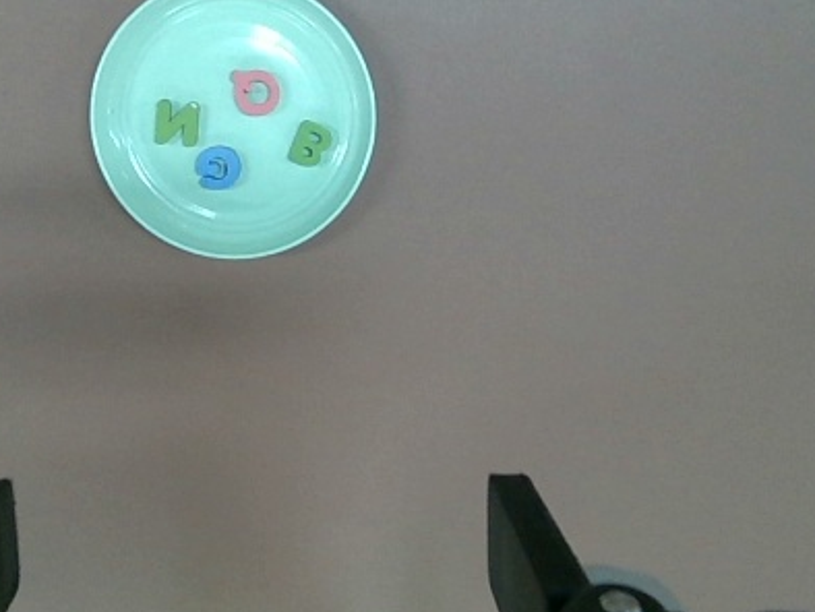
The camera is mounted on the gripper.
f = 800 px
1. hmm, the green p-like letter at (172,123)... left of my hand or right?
left
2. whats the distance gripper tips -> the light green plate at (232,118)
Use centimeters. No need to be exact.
43
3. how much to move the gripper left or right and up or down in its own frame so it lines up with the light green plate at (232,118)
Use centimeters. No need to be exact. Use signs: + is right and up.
[-4, 7]
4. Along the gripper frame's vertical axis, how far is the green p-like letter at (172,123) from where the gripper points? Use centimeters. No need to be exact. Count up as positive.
7
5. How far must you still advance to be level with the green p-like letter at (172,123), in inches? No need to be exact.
17
